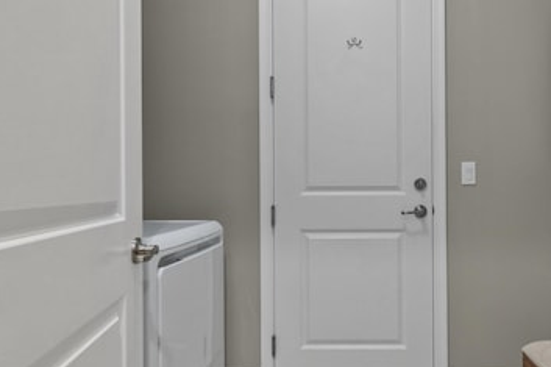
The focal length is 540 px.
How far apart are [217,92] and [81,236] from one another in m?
1.92

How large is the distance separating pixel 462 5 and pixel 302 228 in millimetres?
1326

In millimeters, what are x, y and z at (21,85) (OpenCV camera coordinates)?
(-297, -116, 704)

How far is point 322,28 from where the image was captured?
2639 mm

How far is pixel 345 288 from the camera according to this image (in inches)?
102

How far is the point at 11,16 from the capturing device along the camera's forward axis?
68 centimetres

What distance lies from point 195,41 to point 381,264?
4.61 ft

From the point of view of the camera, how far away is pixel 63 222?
2.70 feet

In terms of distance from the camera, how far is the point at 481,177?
8.21 feet

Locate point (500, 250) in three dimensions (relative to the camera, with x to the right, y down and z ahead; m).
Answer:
(1.09, 0.32, 2.48)

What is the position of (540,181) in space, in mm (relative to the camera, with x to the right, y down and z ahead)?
(1280, -10, 2460)

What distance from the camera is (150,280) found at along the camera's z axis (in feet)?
5.16

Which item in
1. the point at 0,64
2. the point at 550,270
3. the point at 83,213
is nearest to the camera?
the point at 0,64

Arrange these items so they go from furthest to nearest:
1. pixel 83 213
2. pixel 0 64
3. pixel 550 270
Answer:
pixel 550 270, pixel 83 213, pixel 0 64

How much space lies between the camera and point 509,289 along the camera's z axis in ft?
8.10

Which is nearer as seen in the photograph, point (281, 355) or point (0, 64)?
point (0, 64)

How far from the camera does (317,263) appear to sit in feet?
8.56

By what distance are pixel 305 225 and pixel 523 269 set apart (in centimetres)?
108

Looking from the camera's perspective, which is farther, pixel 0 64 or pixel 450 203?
pixel 450 203

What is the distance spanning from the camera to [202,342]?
2.07m

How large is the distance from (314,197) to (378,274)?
48 cm

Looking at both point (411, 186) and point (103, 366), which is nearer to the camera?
point (103, 366)

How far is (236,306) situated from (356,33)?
4.73ft
